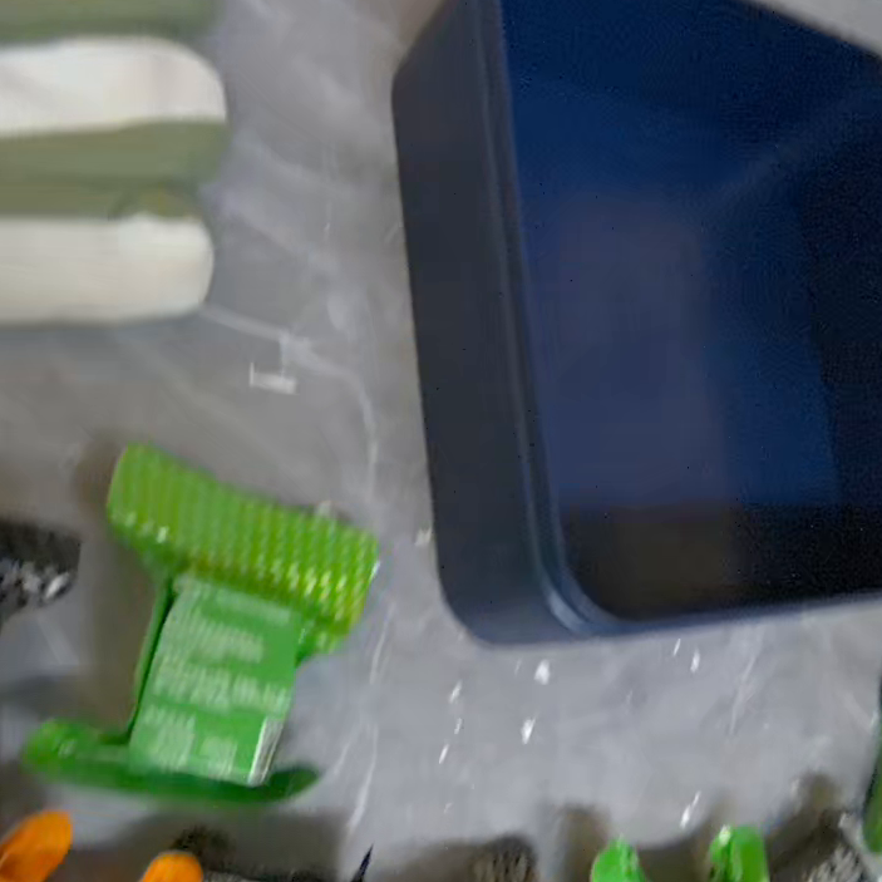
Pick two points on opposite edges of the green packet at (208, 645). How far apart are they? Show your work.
True span ≈ 7.5 cm
Edge pixels: (160, 799), (256, 498)
Span in the image = √((256 - 160)² + (799 - 498)²) = 316 px
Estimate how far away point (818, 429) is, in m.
0.35
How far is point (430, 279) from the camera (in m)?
0.25
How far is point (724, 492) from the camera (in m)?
0.32
